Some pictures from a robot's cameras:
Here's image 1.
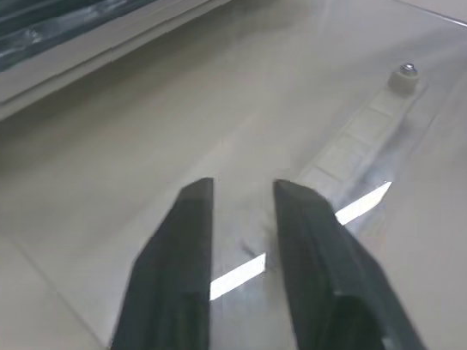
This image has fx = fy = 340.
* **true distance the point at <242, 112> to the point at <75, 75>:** 8.4 cm
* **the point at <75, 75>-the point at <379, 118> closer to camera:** The point at <75, 75>
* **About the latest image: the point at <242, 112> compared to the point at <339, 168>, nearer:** The point at <339, 168>
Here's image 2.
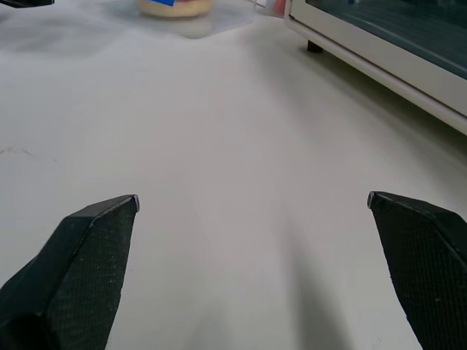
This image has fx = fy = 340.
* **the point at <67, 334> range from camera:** 6.0 cm
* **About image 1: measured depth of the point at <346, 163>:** 14.7 cm
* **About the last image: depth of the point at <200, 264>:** 14.3 cm
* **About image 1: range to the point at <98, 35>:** 14.8 cm
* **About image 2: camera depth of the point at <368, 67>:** 26.7 cm
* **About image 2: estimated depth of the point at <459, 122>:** 21.1 cm
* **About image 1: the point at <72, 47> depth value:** 14.0 cm
